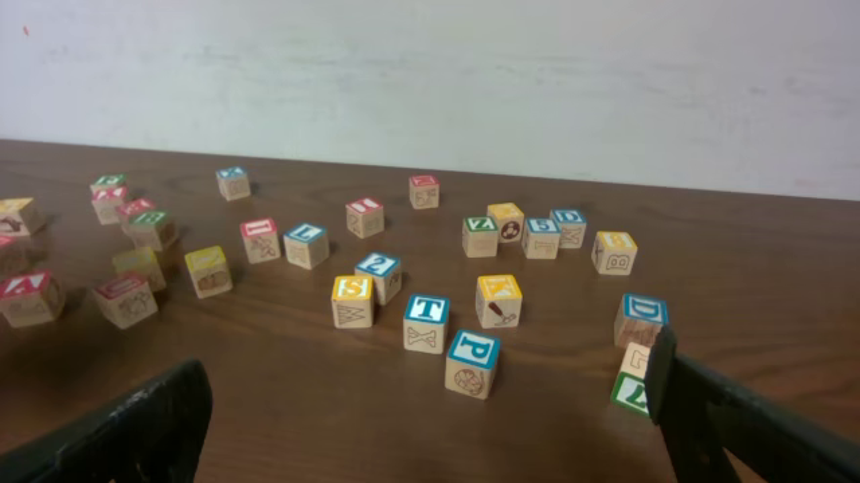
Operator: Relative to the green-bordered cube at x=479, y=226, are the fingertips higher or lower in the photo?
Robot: lower
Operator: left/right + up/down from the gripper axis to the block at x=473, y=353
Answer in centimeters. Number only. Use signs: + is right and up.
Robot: 3.0, -11.2
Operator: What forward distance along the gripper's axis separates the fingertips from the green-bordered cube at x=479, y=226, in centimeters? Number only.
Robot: 31.8
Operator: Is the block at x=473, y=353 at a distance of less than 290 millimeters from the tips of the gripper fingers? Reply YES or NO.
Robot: YES
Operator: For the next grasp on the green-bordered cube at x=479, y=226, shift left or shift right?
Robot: right
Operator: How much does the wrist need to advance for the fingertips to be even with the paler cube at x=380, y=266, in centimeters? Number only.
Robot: 25.0
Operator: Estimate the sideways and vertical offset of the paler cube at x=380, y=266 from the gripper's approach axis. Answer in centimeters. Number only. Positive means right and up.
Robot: -3.9, -10.0
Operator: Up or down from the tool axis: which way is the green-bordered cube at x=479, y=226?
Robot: down
